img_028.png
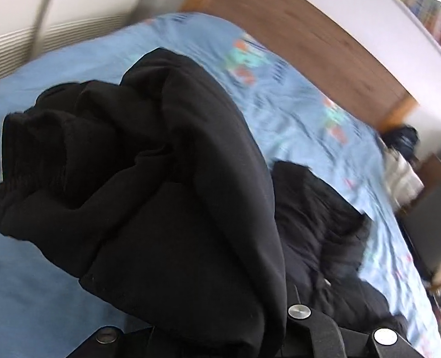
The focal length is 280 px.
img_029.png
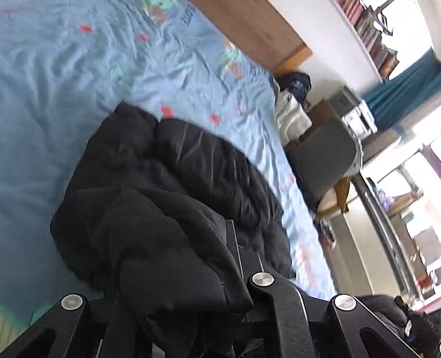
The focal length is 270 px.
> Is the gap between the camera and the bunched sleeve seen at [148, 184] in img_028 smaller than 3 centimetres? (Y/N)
N
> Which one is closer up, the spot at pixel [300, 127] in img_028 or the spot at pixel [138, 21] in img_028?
the spot at pixel [300, 127] in img_028
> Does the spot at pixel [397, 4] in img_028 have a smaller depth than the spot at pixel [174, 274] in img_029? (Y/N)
N
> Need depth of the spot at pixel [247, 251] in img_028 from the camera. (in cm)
6.7 centimetres
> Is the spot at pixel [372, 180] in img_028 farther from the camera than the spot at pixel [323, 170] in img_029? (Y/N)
N
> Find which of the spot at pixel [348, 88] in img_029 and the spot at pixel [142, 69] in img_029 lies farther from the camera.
the spot at pixel [348, 88] in img_029
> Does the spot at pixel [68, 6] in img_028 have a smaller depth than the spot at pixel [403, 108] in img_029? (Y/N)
Y
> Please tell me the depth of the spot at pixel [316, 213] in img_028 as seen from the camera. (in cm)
51.4 centimetres
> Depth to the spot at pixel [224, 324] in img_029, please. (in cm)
7.6 centimetres
